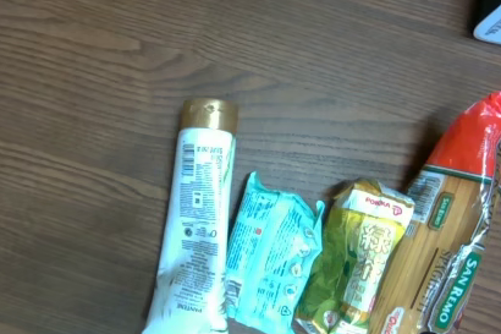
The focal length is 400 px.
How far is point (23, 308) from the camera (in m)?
0.365
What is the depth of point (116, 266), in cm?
36.5
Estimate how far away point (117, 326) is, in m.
0.366
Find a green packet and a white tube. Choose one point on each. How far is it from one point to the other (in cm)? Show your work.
Green packet: at (275, 245), depth ≈ 34.0 cm
White tube: at (186, 321), depth ≈ 33.1 cm
Difference in the image plane ≈ 9.8 cm
Depth difference = 34.0 - 33.1 = 0.9 cm
Total distance = √(difference in the image plane² + depth difference²) = √(9.8² + 0.9²) = 9.8 cm
